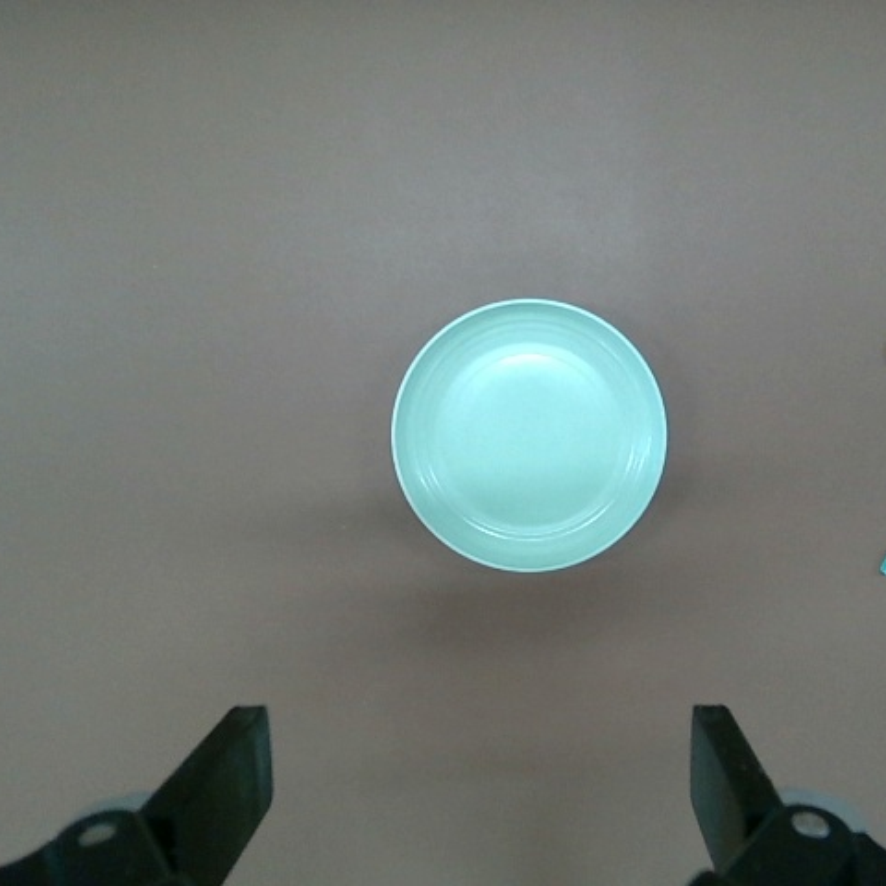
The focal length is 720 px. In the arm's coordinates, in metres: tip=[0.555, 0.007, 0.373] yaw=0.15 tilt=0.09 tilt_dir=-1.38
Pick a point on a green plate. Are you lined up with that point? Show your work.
Green plate: pixel (528, 423)
Spot straight below the gripper: (512, 448)
Gap right in the picture ≈ 0.013 m
Gap up in the picture ≈ 0.017 m
Picture right, in the arm's axes = (cos(yaw), sin(yaw)) = (cos(0.15), sin(0.15)) = (0.989, 0.149)
Picture up, in the arm's axes = (-sin(yaw), cos(yaw)) = (-0.149, 0.989)
Move = gap right · picture right + gap up · picture up = 0.013 · (0.989, 0.149) + 0.017 · (-0.149, 0.989) = (0.010, 0.019) m
Goal = tip + move = (0.555, 0.007) + (0.010, 0.019) = (0.565, 0.026) m
Distance to move = √(0.010² + 0.019²) = 0.021 m
Lined up (within 0.02 m)? 0.021 ≥ 0.02, so no
